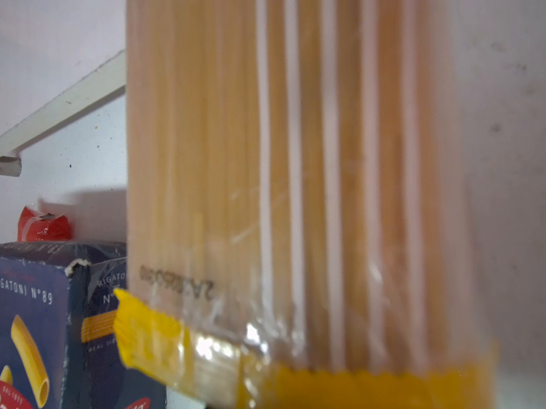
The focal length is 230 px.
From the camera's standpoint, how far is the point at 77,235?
215 mm

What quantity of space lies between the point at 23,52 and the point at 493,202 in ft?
0.93

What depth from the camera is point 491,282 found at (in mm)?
105

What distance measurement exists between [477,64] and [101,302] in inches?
8.55

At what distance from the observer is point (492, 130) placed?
105 mm

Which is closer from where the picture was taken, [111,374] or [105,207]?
[111,374]

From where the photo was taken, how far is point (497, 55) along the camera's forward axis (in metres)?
0.10

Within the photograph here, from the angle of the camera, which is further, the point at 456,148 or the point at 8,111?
the point at 8,111

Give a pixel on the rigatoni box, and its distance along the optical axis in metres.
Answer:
(27, 319), 0.127 metres

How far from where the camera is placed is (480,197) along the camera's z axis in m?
0.11

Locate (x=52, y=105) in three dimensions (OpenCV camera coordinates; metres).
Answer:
(-0.138, -0.058, 0.125)

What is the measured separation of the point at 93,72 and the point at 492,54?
0.18 m

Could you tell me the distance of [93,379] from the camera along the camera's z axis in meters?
0.12

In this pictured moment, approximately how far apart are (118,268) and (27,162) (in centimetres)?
28.1

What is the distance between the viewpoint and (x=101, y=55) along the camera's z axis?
0.335 feet

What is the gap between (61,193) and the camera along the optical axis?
0.23m

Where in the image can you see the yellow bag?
(282,177)

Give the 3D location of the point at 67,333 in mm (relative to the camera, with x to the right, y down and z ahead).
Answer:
(-108, 64, 107)
